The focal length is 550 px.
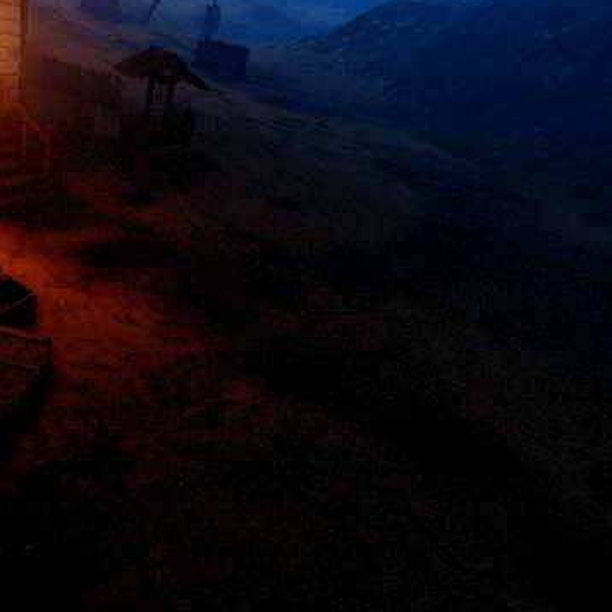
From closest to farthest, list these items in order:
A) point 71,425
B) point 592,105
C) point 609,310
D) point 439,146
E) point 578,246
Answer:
point 71,425, point 609,310, point 578,246, point 439,146, point 592,105

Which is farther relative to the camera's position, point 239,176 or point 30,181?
point 239,176

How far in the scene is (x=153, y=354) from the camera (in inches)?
222

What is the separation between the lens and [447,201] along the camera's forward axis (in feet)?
54.8

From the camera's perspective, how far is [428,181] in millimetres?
19452

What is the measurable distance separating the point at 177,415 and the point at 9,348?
1.59 meters

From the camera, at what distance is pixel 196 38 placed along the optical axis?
51259 millimetres

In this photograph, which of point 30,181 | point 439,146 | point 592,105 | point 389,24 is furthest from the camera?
point 389,24

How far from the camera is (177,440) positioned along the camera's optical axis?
439 centimetres

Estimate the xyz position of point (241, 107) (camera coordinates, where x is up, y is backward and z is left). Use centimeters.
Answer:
(875, -2517, 307)

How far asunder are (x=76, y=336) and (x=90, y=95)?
14538 mm

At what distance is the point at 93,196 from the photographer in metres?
9.64

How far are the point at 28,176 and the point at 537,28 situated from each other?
138ft

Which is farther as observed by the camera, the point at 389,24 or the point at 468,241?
the point at 389,24

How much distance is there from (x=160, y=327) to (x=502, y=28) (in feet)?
147

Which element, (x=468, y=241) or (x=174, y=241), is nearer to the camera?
(x=174, y=241)

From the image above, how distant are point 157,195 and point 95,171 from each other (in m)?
1.61

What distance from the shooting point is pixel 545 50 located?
3909 cm

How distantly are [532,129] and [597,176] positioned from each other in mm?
9297

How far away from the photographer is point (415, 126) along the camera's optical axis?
34.4 metres

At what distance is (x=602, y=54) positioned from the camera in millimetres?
36003

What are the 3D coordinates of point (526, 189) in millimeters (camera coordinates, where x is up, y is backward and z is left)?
(4217, -22741, -8016)

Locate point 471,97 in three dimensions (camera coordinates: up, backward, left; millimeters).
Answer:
(13300, -39147, -10267)
